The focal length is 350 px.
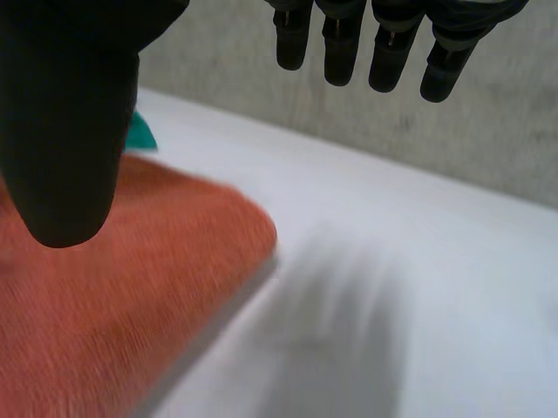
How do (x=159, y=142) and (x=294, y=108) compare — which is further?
(x=294, y=108)

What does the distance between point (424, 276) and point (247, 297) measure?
0.17 metres

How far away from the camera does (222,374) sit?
0.19 meters

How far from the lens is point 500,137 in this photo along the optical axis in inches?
22.02

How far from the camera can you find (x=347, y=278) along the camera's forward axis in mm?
285

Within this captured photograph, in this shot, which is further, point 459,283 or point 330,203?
point 330,203

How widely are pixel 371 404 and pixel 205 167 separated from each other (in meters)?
0.33

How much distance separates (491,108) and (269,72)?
1.333ft

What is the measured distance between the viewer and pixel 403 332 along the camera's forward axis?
0.24 metres

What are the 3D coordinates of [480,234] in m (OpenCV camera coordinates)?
(0.247, 0.034, 0.411)

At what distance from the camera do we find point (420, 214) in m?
0.43

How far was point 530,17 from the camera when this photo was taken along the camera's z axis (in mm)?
494

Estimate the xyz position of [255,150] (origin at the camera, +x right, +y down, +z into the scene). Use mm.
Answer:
(-32, -90, 552)

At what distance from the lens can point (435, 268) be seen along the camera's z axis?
322 millimetres

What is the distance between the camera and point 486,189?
0.59m

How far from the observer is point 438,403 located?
0.19 metres

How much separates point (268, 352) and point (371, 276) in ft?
0.41

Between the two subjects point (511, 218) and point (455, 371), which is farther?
point (511, 218)

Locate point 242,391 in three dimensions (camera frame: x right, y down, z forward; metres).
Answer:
(-0.018, 0.098, 0.181)

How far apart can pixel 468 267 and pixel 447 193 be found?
231 mm

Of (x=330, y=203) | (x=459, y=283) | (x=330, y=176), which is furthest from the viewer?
(x=330, y=176)

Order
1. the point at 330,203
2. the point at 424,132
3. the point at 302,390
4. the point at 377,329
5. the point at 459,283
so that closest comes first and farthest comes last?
1. the point at 302,390
2. the point at 377,329
3. the point at 459,283
4. the point at 330,203
5. the point at 424,132

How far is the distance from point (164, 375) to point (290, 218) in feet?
0.69
